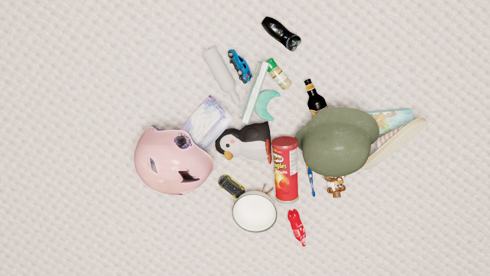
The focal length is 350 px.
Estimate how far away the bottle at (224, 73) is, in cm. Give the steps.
Opposite edges: (207, 49), (239, 106)
Actual span ≈ 21.4 cm
Apparent span = √((239 - 207)² + (106 - 49)²) = 65 px
Depth = focal length × actual span / apparent span = 350 × 21.4 / 65 = 115.2 cm
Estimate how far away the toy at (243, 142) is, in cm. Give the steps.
Opposite edges: (215, 142), (271, 142)
Actual span ≈ 18.7 cm
Apparent span = 271 - 215 = 56 px
Depth = focal length × actual span / apparent span = 350 × 18.7 / 56 = 116.9 cm
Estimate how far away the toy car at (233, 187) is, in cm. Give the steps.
Opposite edges: (219, 177), (242, 194)
Actual span ≈ 9.9 cm
Apparent span = √((242 - 219)² + (194 - 177)²) = 29 px
Depth = focal length × actual span / apparent span = 350 × 9.9 / 29 = 119.5 cm
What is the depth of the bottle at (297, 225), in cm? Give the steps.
Opposite edges: (291, 210), (304, 246)
Actual span ≈ 13.8 cm
Apparent span = √((304 - 291)² + (246 - 210)²) = 38 px
Depth = focal length × actual span / apparent span = 350 × 13.8 / 38 = 127.1 cm
